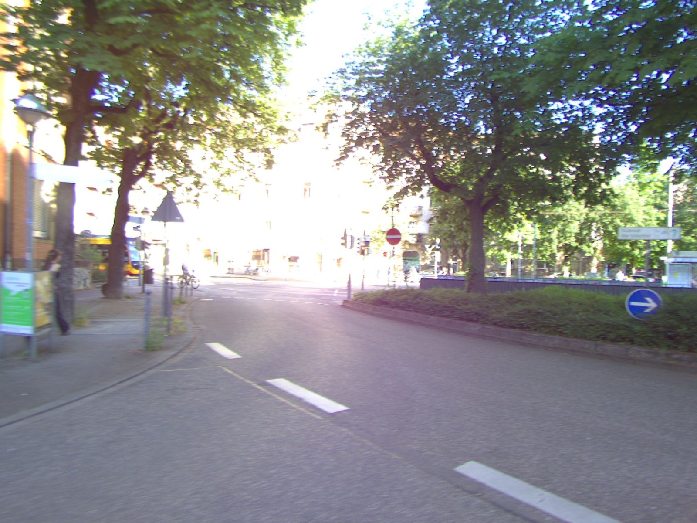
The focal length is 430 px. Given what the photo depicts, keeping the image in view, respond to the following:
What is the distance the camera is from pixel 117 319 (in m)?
10.3

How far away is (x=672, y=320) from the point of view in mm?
7698

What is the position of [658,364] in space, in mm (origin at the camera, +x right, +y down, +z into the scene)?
(5288, 1685, 7462)

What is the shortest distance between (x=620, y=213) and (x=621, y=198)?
3.77 metres

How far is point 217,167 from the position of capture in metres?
19.8

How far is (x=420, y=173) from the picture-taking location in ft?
47.8

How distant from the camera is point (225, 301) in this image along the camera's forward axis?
16.4 meters

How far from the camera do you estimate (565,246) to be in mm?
44208

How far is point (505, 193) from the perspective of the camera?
15.7 m

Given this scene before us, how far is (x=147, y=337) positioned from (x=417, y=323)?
23.2 ft

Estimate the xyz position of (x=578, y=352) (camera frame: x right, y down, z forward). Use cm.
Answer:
(431, 165, 817)

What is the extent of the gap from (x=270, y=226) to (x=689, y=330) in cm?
4583

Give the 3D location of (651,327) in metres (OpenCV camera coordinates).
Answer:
(5.60, 1.18, 8.11)

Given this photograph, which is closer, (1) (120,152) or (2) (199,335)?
(2) (199,335)

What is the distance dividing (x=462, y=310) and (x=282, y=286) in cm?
1695

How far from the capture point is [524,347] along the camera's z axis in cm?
857

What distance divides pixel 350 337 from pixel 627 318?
17.8 ft

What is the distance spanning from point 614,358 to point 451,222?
10739 mm

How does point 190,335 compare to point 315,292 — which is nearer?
point 190,335

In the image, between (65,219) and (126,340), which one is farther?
(65,219)

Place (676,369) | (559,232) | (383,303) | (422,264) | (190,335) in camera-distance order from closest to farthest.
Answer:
1. (676,369)
2. (190,335)
3. (383,303)
4. (559,232)
5. (422,264)

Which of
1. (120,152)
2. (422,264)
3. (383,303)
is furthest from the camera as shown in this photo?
(422,264)

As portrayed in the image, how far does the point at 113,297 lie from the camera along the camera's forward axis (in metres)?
14.4
